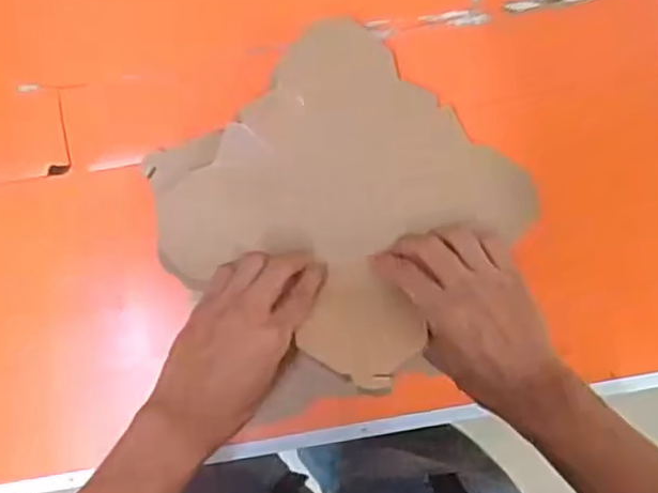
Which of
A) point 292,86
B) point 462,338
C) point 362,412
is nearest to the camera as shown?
point 462,338

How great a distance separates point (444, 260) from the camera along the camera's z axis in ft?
1.644

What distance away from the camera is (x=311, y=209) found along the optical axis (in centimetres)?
57.1

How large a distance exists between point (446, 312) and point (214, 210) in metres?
0.212

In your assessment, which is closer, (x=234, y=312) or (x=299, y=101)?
(x=234, y=312)

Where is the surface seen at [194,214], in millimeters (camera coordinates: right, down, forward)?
(-112, -27, 573)

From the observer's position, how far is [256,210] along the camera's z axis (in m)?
0.573

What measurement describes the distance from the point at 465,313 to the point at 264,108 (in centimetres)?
23.0

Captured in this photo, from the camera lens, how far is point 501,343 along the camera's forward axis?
1.573 ft

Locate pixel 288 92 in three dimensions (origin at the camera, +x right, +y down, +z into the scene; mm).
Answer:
(-33, -124, 558)

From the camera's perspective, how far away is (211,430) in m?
0.470

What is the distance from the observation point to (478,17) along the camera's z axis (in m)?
0.596

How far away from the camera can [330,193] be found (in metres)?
0.567

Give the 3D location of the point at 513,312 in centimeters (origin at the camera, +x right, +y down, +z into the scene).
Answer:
(13.0, 4.7, 48.5)

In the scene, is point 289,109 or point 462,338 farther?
point 289,109

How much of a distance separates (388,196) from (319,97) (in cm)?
9.7

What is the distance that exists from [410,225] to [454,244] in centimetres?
6.9

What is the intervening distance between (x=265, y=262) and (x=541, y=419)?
223 millimetres

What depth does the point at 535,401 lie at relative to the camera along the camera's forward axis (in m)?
0.471

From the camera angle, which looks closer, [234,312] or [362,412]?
[234,312]

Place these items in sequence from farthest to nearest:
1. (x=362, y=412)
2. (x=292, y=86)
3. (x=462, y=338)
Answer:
(x=362, y=412), (x=292, y=86), (x=462, y=338)

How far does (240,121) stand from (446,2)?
233 mm

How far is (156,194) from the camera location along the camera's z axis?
0.573 metres
